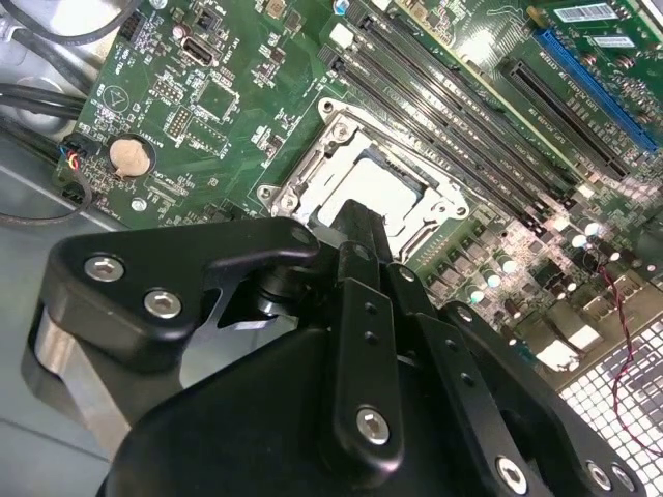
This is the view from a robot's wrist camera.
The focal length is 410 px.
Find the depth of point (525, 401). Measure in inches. 3.7 inches.
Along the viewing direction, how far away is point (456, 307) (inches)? 4.7 inches.
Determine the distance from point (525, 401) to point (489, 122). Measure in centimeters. 15.6 centimeters.
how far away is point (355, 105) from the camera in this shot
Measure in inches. 8.1 inches.
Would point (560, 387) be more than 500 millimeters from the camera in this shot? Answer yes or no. No.
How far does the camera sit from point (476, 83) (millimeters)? 200 millimeters.
